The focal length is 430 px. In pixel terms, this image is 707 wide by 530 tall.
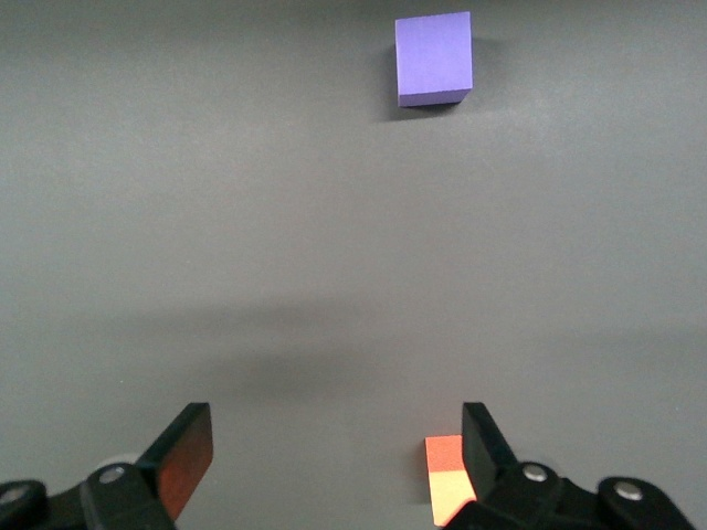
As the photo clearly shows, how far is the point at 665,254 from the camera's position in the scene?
1.372 feet

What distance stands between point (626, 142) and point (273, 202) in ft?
1.146

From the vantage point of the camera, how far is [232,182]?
17.48 inches

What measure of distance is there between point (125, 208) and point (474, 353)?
40.8 cm

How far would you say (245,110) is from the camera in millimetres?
429

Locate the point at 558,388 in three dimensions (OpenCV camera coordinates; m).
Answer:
(0.216, 0.130, 0.454)

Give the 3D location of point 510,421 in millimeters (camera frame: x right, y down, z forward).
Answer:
(169, 170, 466)

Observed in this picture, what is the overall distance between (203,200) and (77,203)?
0.475 feet

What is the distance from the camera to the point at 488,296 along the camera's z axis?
1.451ft

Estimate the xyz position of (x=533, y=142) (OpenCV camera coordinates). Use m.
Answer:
(0.170, -0.119, 0.410)

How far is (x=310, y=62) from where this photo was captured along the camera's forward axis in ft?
1.359

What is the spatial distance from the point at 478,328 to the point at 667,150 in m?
0.246

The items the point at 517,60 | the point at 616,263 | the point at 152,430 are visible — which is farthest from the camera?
the point at 152,430

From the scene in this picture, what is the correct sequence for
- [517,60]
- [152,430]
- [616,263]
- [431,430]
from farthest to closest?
[152,430] → [431,430] → [616,263] → [517,60]

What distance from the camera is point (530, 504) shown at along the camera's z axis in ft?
0.309

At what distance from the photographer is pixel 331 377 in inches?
18.74

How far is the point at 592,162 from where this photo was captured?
0.408 m

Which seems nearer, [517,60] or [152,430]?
[517,60]

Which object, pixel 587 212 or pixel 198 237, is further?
pixel 198 237

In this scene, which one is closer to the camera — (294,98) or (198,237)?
(294,98)

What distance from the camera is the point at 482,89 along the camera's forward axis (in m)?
0.405

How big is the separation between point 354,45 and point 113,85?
0.824 feet

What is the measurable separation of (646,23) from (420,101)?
21.5 cm
